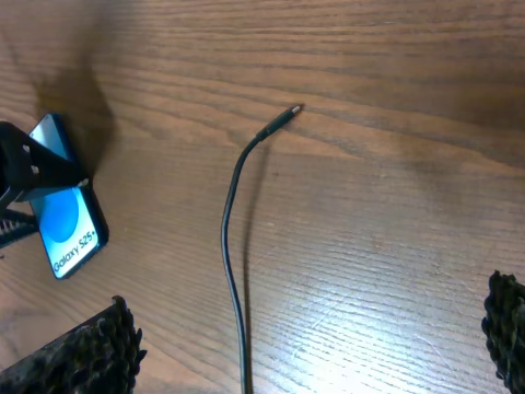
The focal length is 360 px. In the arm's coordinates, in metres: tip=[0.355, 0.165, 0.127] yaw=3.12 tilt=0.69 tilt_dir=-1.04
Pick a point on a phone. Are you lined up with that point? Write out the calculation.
Phone: pixel (72, 224)
Where the gripper would land, going straight down: (387, 282)
Offset right in the picture ≈ -0.283 m
Offset up in the picture ≈ 0.040 m
Picture right, in the arm's axes = (cos(yaw), sin(yaw)) = (cos(3.12), sin(3.12)) = (-1.000, 0.022)
Picture up, in the arm's axes = (-sin(yaw), cos(yaw)) = (-0.022, -1.000)
Move = offset right × picture right + offset up × picture up = -0.283 × (-1.000, 0.022) + 0.040 × (-0.022, -1.000) = (0.282, -0.046) m
New position = tip + move = (0.355, 0.165) + (0.282, -0.046) = (0.637, 0.119) m
Length of the move = √(0.282² + (-0.046)²) = 0.286 m
Lined up (within 0.02 m)? 0.286 ≥ 0.02, so no
